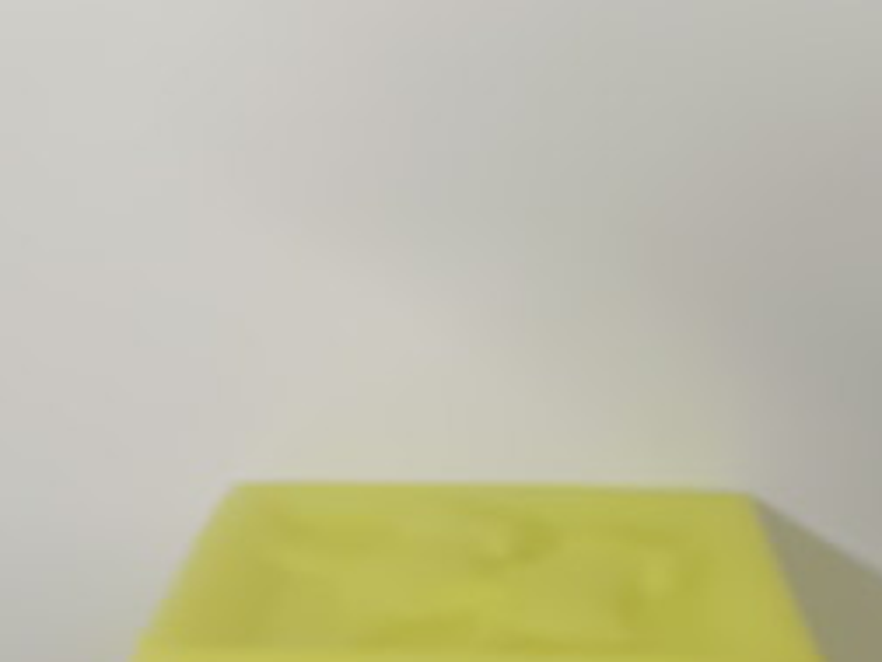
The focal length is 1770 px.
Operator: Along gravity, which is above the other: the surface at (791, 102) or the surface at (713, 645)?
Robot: the surface at (713, 645)
